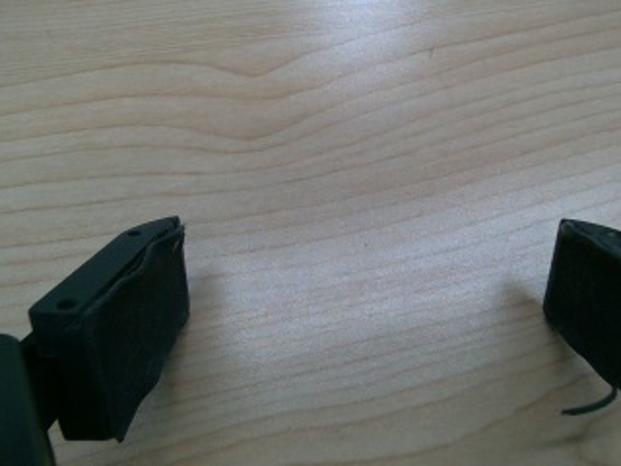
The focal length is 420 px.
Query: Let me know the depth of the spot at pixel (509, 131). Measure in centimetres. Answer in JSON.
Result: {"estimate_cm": 12.2}
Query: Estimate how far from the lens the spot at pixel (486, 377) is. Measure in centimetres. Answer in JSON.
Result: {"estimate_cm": 9.3}
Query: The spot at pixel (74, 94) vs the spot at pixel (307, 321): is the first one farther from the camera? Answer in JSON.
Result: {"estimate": true}
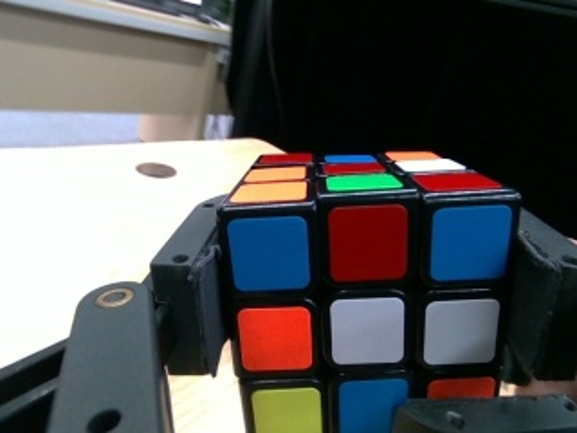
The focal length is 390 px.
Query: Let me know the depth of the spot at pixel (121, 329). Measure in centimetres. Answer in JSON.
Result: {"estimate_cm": 6.6}
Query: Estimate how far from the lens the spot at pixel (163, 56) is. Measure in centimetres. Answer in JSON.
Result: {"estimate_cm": 168.1}
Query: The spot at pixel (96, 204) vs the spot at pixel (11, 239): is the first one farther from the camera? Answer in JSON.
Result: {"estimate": true}
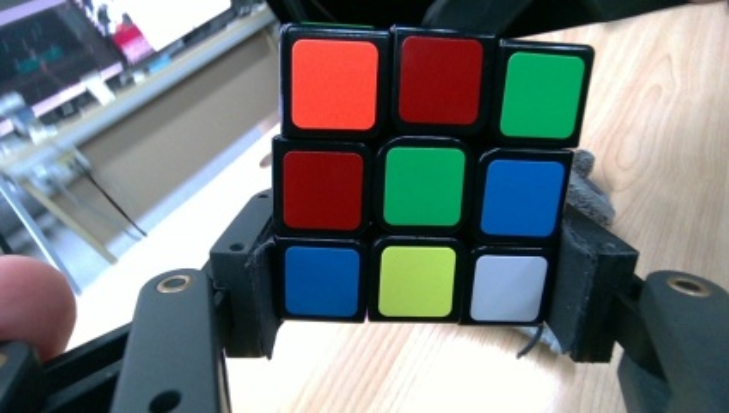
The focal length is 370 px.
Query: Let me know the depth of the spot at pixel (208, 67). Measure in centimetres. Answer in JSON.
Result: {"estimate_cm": 158.7}
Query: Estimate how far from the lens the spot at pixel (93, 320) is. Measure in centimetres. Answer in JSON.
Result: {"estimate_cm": 36.2}
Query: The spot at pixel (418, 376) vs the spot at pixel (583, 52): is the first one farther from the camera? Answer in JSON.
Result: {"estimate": true}
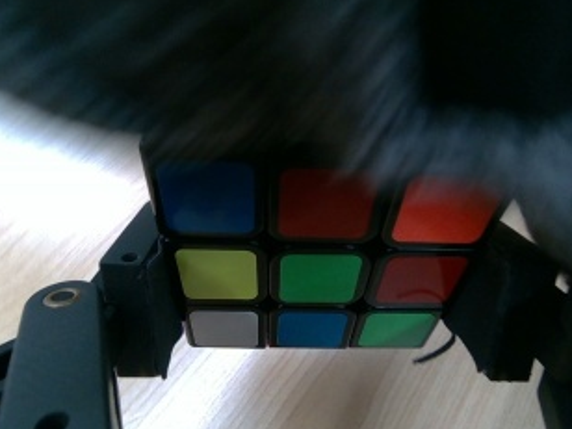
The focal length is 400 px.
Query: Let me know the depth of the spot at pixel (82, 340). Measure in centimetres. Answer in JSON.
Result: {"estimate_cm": 5.9}
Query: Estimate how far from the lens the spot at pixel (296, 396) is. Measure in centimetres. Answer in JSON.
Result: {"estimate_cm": 15.7}
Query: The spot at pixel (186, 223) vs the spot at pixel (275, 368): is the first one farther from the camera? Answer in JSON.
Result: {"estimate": false}
